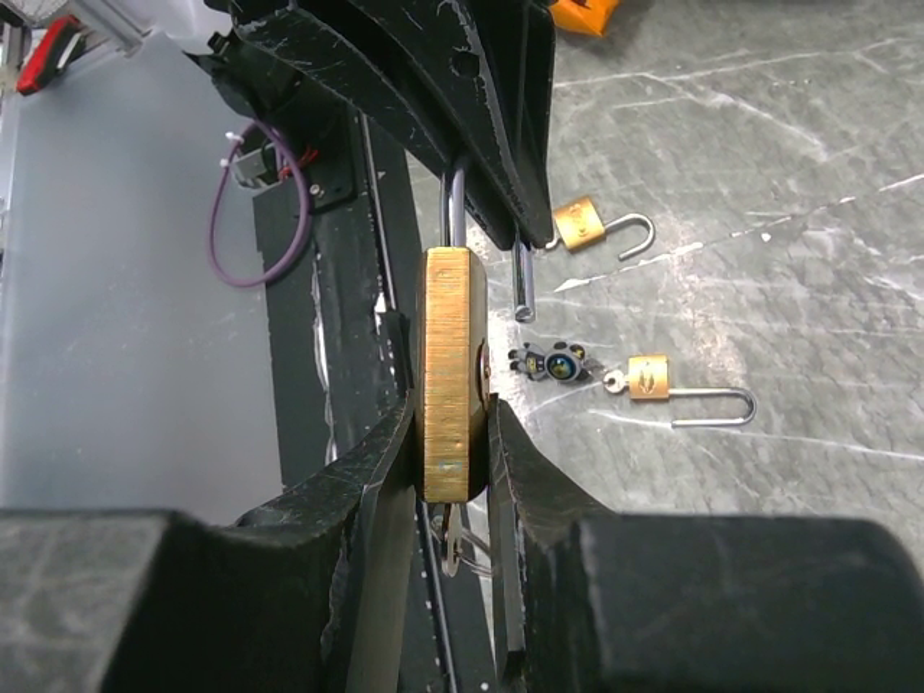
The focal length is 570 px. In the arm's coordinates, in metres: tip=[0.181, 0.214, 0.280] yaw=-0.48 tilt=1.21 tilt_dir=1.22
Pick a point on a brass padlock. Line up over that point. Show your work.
Brass padlock: pixel (579, 224)
Spot straight below the gripper: (597, 485)
Offset right in the image ≈ 0.000 m
Offset up in the image ≈ 0.194 m
Image right, in the arm's axes = (cos(yaw), sin(yaw)) = (cos(-0.48), sin(-0.48)) = (0.887, -0.462)
Image up, in the arm's axes = (-sin(yaw), cos(yaw)) = (0.462, 0.887)
Move = offset right × image right + offset up × image up = 0.000 × (0.887, -0.462) + 0.194 × (0.462, 0.887) = (0.090, 0.172) m
Goal = tip + move = (0.181, 0.214) + (0.090, 0.172) = (0.271, 0.386) m
Distance to move = √(0.090² + 0.172²) = 0.194 m
Lined up before the move (within 0.02 m)? 0.194 ≥ 0.02, so no
